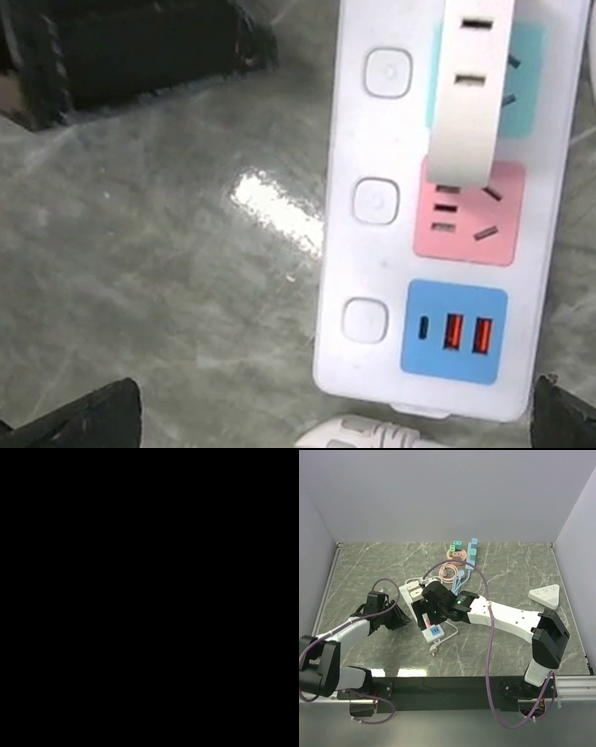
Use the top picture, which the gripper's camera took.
Input: How far forward until the jaws are level with the power strip at 380,258? Tell me briefly.
Output: 8.5 centimetres.
Input: Determine if the end effector, advanced 20 centimetres along its pointing direction, would still be short of the plug at 481,68.
Output: No.
Input: Side offset from my fingertips to the power strip at 380,258? Tell me briefly.
Output: Just about 1.3 centimetres to the right.
Input: Operator check: the plug at 481,68 left or right of TCP? Tell me briefly.
Output: I'd say right.
